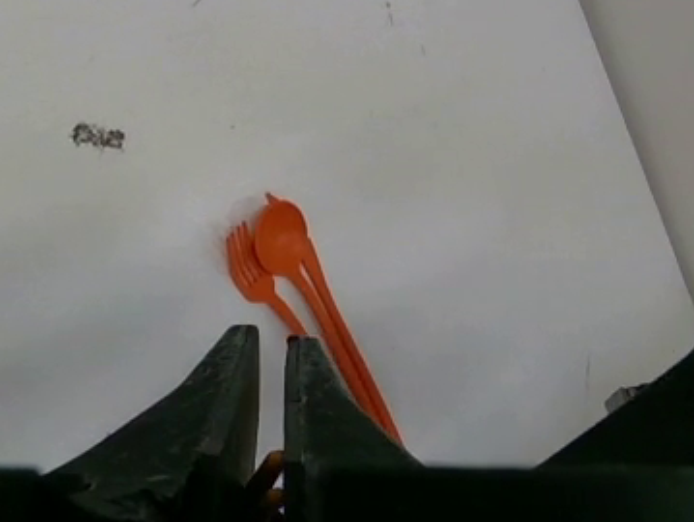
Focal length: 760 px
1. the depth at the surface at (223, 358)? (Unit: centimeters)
About 12.5 centimeters.
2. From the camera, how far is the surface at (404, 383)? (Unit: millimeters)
About 501 millimeters.
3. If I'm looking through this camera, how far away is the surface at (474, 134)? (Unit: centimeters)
About 60.3 centimeters.
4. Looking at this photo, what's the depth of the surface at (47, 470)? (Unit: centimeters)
About 33.6 centimeters.
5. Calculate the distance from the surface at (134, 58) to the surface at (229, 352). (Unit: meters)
About 0.318 meters.
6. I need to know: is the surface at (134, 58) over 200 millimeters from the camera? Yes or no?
Yes.
